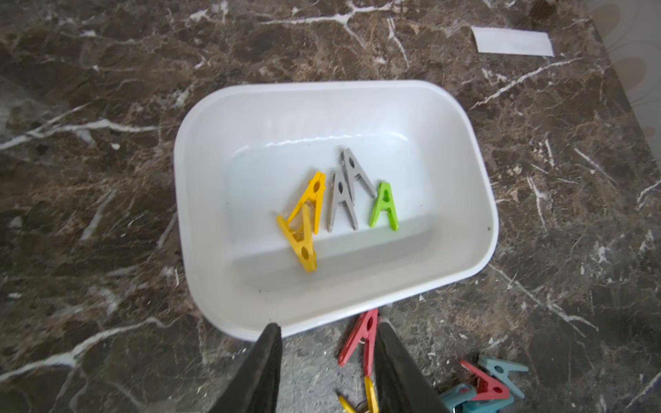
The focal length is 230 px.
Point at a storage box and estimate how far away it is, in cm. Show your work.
Location: (322, 85)
Edges: (178, 222), (489, 181)
Span in pixels = √((489 - 178)² + (222 - 181)²) = 314 px
Actual span ≈ 24.5 cm
Depth = focal length · actual span / span in pixels = 230 · 24.5 / 314 = 17.9 cm
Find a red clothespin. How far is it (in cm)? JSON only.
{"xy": [360, 340], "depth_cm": 21.4}
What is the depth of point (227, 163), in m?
0.214
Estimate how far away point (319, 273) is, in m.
0.216
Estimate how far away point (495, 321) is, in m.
0.257
